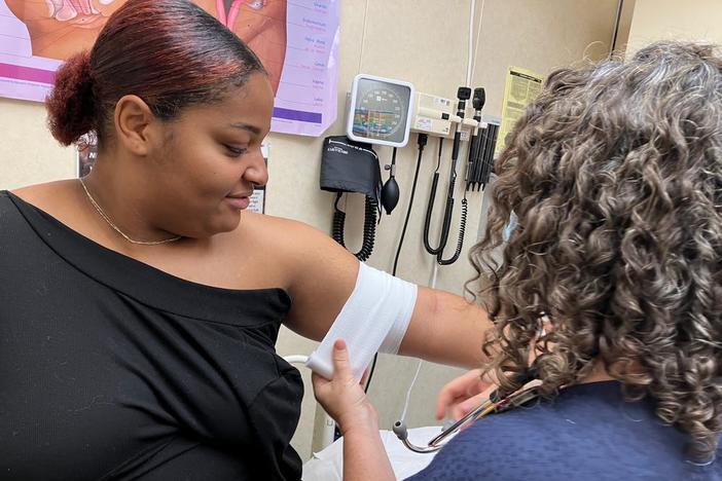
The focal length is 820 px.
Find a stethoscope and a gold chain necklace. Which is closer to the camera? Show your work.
Stethoscope: at (466, 419), depth ≈ 88.8 cm
Gold chain necklace: at (116, 227), depth ≈ 98.9 cm
Depths: 88.8 < 98.9
Closer: stethoscope
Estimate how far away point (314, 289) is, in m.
1.108
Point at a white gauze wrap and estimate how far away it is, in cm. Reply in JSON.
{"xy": [368, 321], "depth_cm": 112.1}
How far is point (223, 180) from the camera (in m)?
0.946
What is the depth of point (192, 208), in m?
0.962
